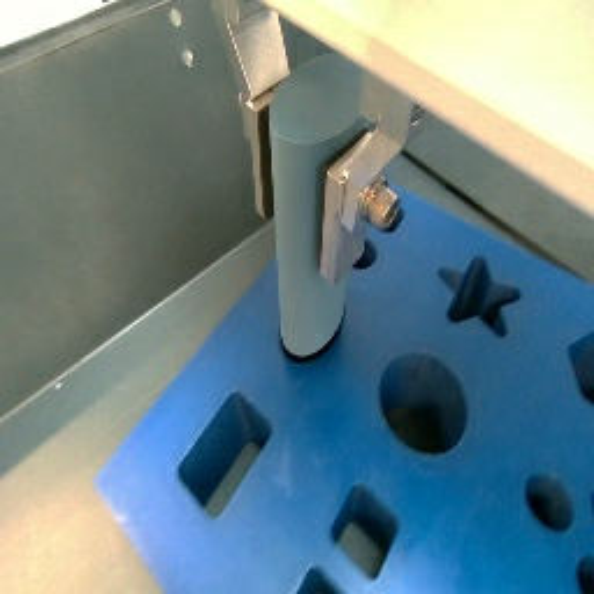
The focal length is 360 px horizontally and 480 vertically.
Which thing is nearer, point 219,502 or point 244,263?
point 219,502

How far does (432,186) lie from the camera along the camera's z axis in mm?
334

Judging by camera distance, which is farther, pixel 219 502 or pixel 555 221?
pixel 555 221

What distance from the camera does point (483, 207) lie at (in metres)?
0.31

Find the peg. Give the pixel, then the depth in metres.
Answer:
[309, 244], 0.138 metres

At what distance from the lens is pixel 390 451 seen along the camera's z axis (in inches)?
6.65

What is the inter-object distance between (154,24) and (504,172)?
0.28 meters

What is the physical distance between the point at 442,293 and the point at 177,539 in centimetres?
16.9

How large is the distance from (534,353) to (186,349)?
0.715ft

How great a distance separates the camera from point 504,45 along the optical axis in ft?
0.20

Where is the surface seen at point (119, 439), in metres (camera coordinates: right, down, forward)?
(-0.111, 0.070, 0.235)

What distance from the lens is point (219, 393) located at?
0.626 feet

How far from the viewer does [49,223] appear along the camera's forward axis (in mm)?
233

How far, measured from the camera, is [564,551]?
144 mm

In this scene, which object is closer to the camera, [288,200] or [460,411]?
[288,200]

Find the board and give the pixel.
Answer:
(279, 455)

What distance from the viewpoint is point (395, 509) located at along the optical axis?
15.6cm

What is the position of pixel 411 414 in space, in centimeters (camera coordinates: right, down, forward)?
(7.4, 5.3, 21.9)

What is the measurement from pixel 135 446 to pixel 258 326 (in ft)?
0.26
